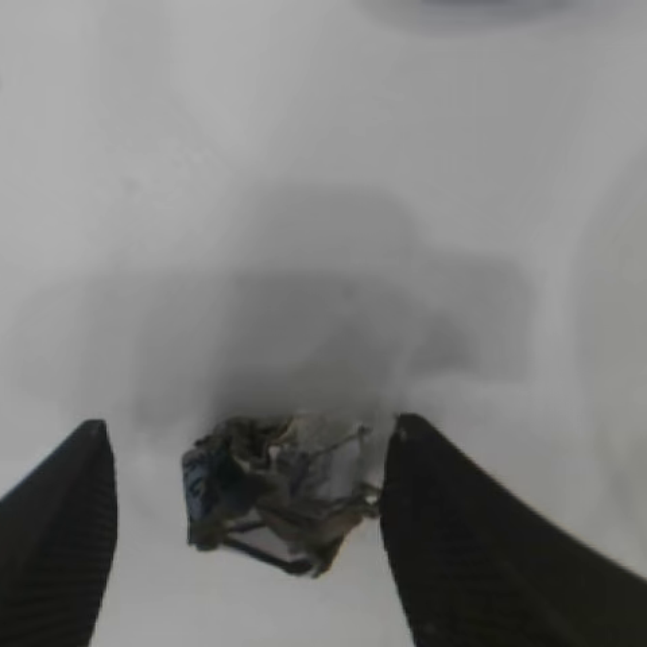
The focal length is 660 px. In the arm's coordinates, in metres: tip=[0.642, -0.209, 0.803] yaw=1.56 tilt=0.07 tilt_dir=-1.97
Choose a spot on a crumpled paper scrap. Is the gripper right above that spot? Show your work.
Crumpled paper scrap: at (276, 492)
Going straight down, the gripper lands at: (245, 437)
Offset right in the image ~ 0.005 m
Offset up in the image ~ -0.005 m
Image right, in the arm's axes = (cos(yaw), sin(yaw)) = (cos(1.56), sin(1.56)) = (0.011, 1.000)
Image up, in the arm's axes = (-sin(yaw), cos(yaw)) = (-1.000, 0.011)
Move = offset right * image right + offset up * image up = 0.005 * (0.011, 1.000) + (-0.005) * (-1.000, 0.011) = (0.005, 0.005) m
Target = tip + move = (0.642, -0.209) + (0.005, 0.005) = (0.647, -0.204) m
Length of the move = sqrt(0.005**2 + 0.005**2) = 0.007 m
Lined up (within 0.02 m)? 0.007 < 0.02, so yes
